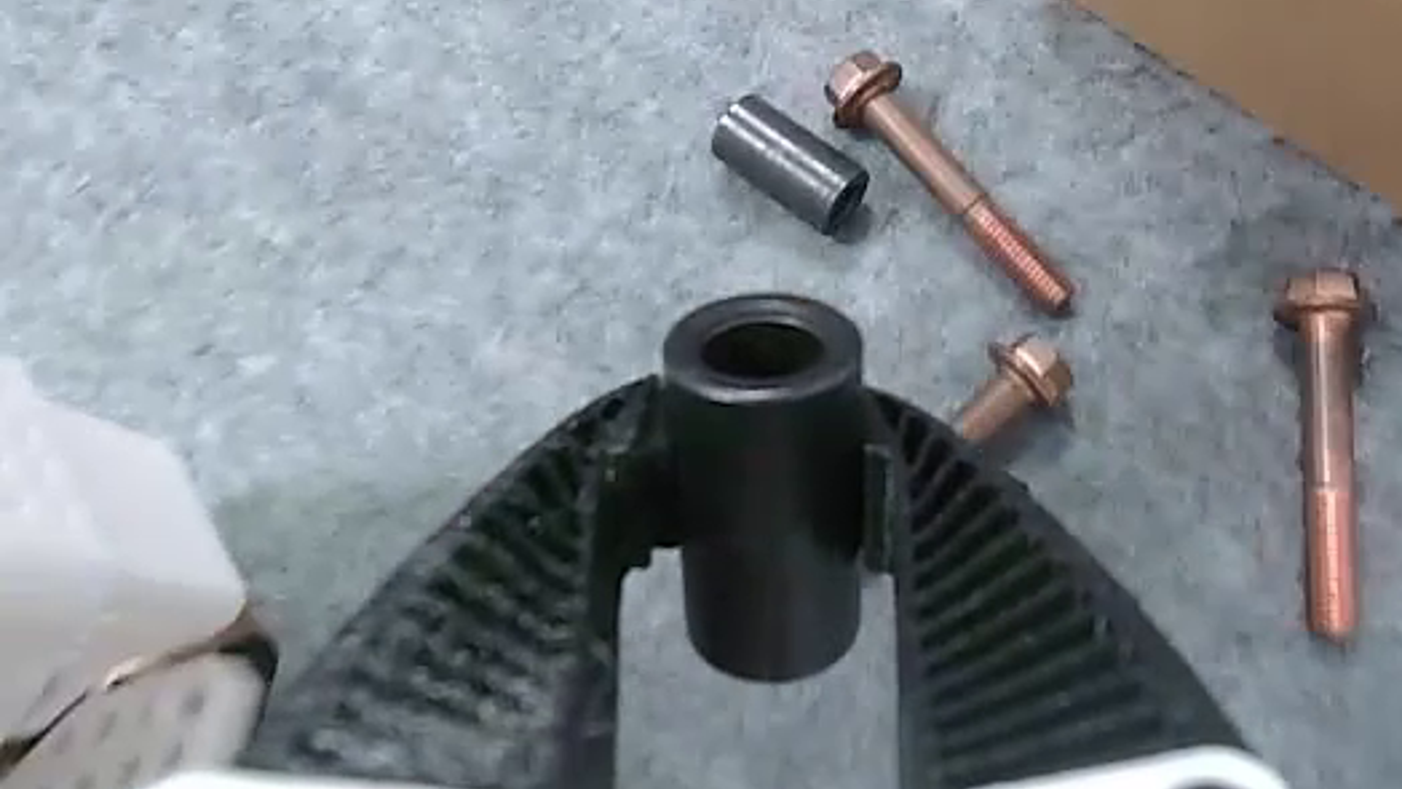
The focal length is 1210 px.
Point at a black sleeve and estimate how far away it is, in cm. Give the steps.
Location: (766, 544)
Opposite edges: (760, 680), (767, 295)
Size in the image = √((767 - 760)² + (680 - 295)²) = 385 px
True size ≈ 4.3 cm
Depth = focal length × true size / size in the image = 1210 × 4.3 / 385 = 13.5 cm
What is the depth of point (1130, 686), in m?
0.092
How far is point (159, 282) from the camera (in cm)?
28.7
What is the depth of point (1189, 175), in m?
0.272
